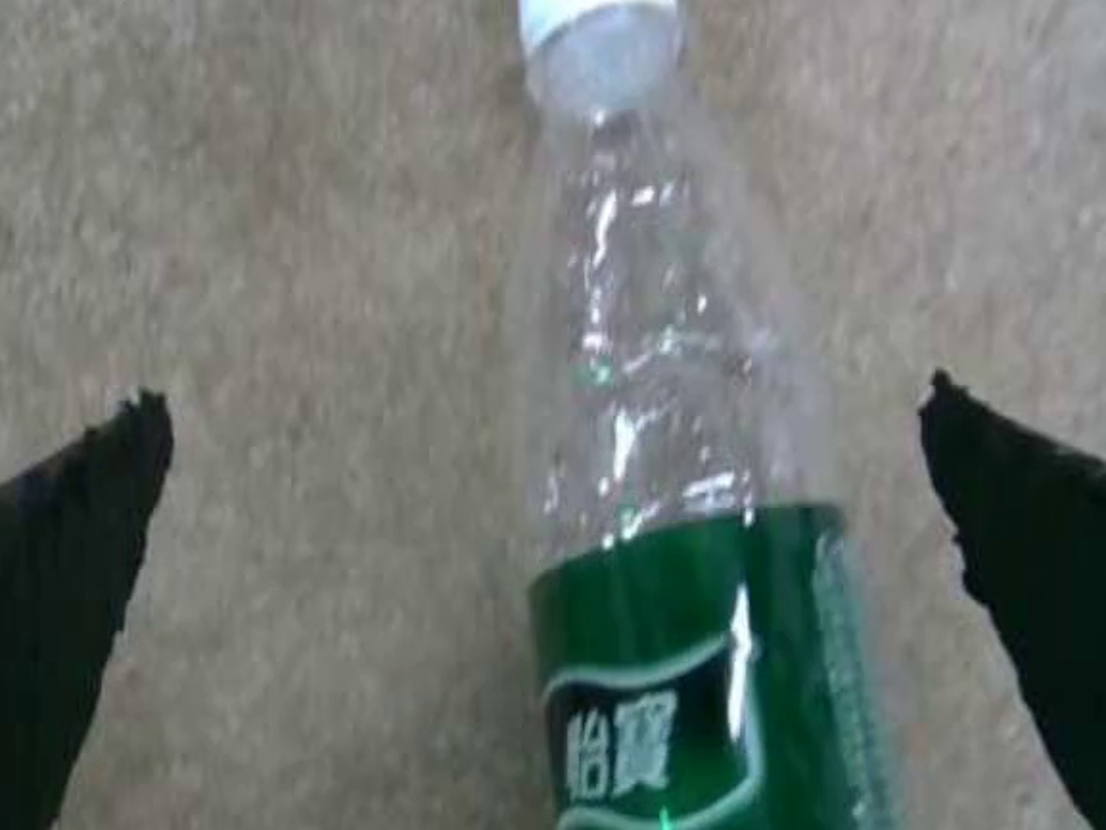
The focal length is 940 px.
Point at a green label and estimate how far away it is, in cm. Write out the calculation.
Position in the image: (721, 773)
Opposite edges: (557, 796), (878, 737)
Span in pixels = sqrt((878 - 557)^2 + (796 - 737)^2) = 326 px
Physical span ≈ 4.8 cm
Depth = focal length * physical span / span in pixels = 940 * 4.8 / 326 = 13.8 cm
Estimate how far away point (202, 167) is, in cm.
21.2
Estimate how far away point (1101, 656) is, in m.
0.093
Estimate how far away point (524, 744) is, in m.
0.192
